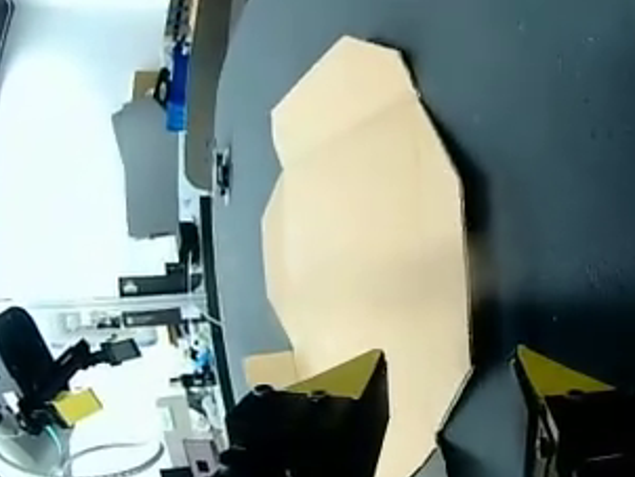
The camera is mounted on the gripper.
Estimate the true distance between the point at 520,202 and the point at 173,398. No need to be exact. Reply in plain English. About 351 cm apart.
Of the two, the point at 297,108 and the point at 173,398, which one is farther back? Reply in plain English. The point at 173,398 is the farther one.
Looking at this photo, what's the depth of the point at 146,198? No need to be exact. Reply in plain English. It's 306 cm away.
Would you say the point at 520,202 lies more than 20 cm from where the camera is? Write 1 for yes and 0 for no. 0
